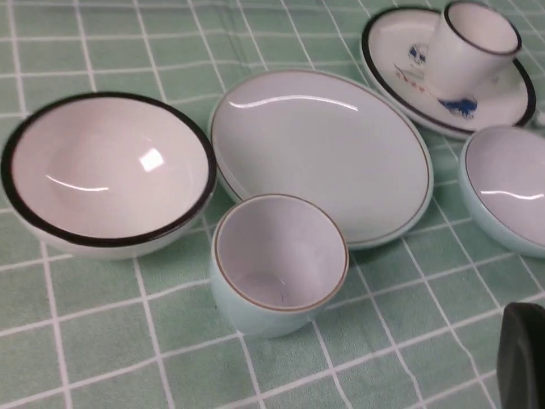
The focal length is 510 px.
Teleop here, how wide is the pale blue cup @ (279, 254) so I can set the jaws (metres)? The pale blue cup @ (279, 254) has a width of 0.079 m.
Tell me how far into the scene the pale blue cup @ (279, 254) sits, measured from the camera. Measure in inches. From the viewpoint of this photo, the pale blue cup @ (279, 254) is 12.7 in away.
